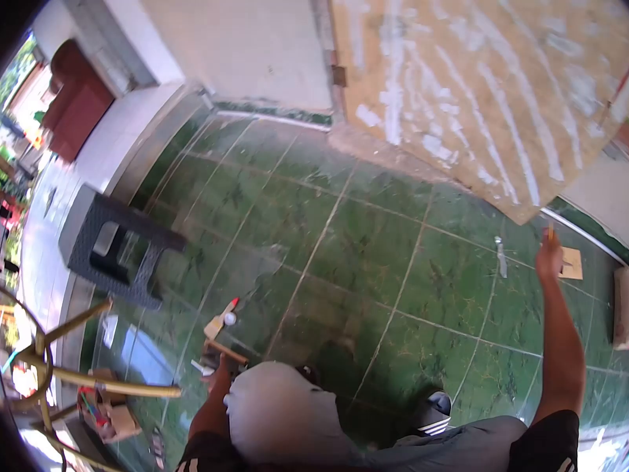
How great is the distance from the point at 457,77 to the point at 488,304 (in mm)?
680

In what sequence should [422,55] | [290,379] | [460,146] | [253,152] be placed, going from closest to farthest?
1. [290,379]
2. [422,55]
3. [460,146]
4. [253,152]

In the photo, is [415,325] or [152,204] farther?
[152,204]

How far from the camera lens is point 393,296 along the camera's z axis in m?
0.686

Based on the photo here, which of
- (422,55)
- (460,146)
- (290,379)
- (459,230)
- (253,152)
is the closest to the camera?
(290,379)

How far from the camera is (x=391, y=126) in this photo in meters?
0.773

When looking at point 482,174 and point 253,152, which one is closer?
point 482,174

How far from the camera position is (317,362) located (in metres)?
0.654

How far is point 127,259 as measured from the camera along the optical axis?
37.98 inches

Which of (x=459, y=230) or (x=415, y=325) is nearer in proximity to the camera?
(x=415, y=325)

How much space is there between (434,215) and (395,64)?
512 mm

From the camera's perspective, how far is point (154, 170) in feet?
3.313

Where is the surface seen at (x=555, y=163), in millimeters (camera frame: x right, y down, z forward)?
(613, -193, 363)

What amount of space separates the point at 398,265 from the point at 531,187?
0.504 m

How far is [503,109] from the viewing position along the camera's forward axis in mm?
393

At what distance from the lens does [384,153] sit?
85.0cm

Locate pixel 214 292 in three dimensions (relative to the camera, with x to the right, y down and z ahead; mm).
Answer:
(-363, 201, 807)

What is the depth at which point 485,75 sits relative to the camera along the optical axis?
35.9 centimetres

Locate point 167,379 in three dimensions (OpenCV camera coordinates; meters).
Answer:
(-0.594, 0.556, 0.703)

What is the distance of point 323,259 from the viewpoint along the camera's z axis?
778 millimetres

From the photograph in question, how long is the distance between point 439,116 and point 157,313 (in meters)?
1.247

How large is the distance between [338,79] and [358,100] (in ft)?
0.349

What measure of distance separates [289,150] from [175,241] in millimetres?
630
